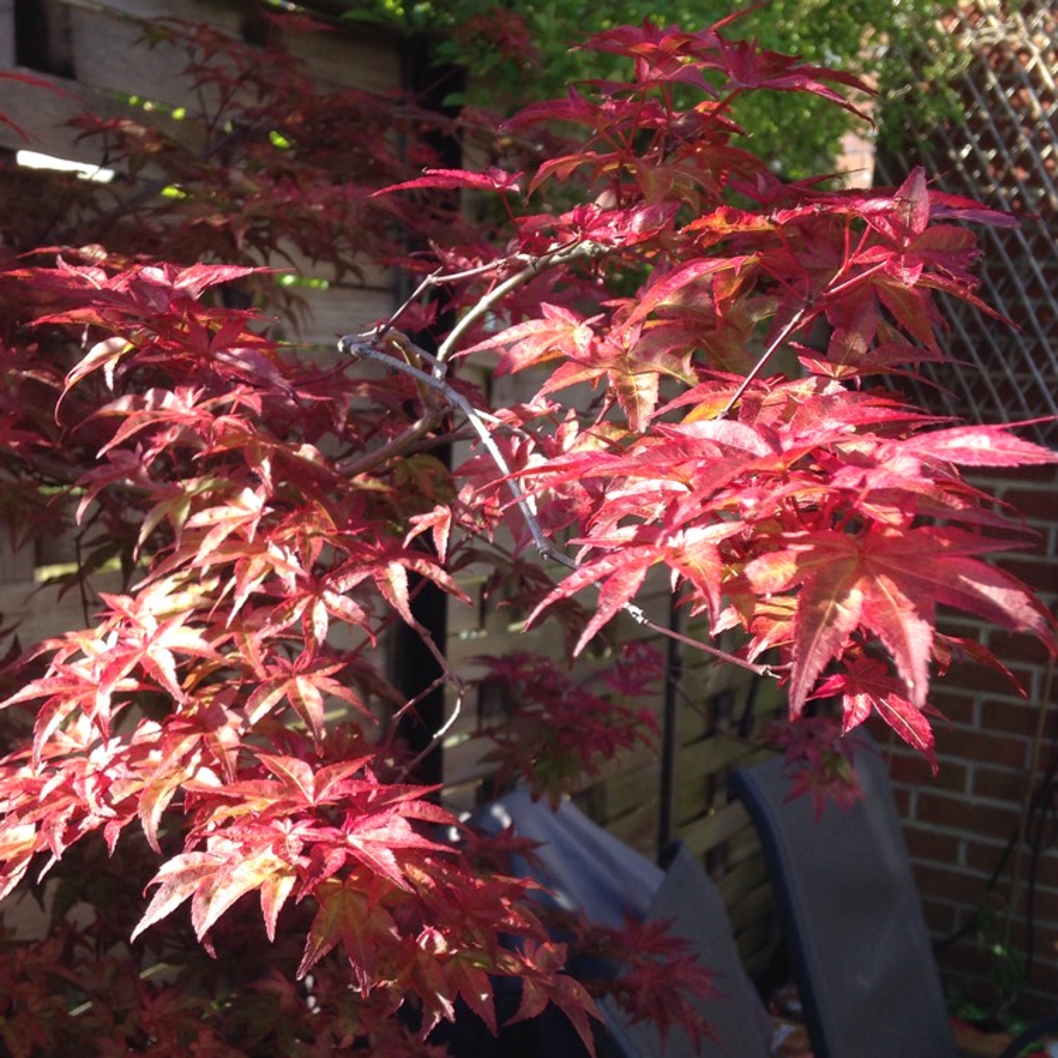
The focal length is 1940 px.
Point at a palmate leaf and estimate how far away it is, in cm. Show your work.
Pixel: (349, 928)
Edge pixels: (344, 880), (361, 990)
Apparent span = sqrt((361 - 344)**2 + (990 - 880)**2) = 111 px
Physical span ~ 8.0 cm
Depth = focal length * physical span / apparent span = 1940 * 8.0 / 111 = 139.8 cm
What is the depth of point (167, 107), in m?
2.046
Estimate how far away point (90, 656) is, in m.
1.479
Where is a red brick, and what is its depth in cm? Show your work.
Pixel: (967, 816)
Edge pixels: (916, 804), (1016, 825)
Apparent span = sqrt((1016 - 916)**2 + (825 - 804)**2) = 102 px
Physical span ~ 16.8 cm
Depth = focal length * physical span / apparent span = 1940 * 16.8 / 102 = 319.5 cm
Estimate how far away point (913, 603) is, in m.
1.166
